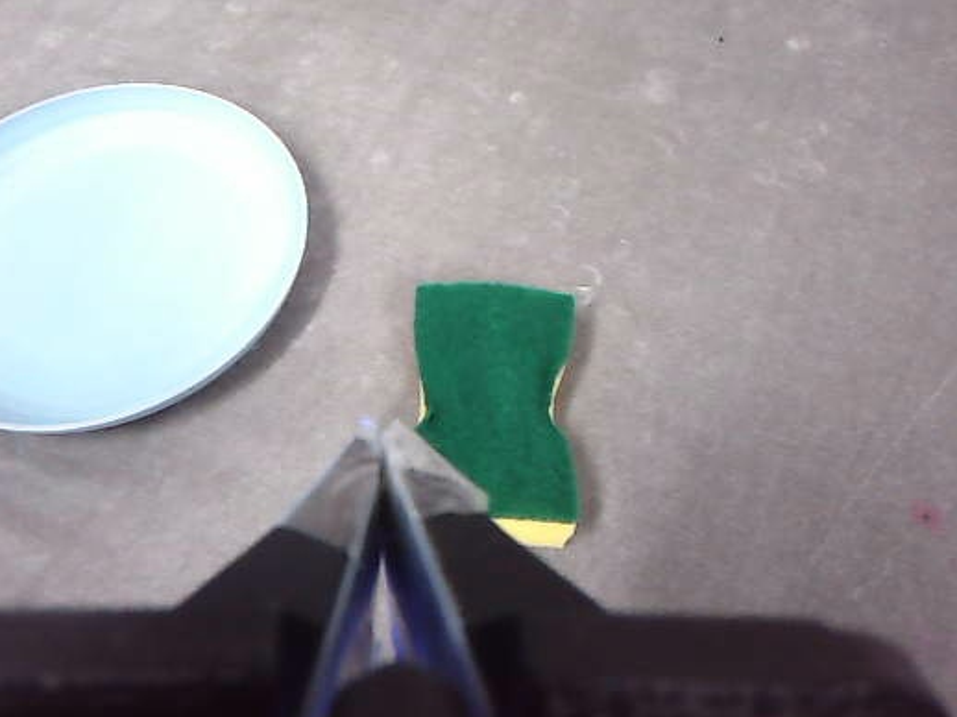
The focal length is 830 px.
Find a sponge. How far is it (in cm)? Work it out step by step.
Position in the image: (490, 339)
Edge pixels: (421, 416), (551, 414)
Span in pixels = sqrt((551 - 421)^2 + (416 - 414)^2) = 130 px
Actual span: about 5.0 cm
Depth = focal length * actual span / span in pixels = 830 * 5.0 / 130 = 31.9 cm
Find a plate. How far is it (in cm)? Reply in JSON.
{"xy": [104, 246], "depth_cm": 40.8}
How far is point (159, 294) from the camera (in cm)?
39.1
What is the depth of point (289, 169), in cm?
40.3
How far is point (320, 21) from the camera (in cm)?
49.8
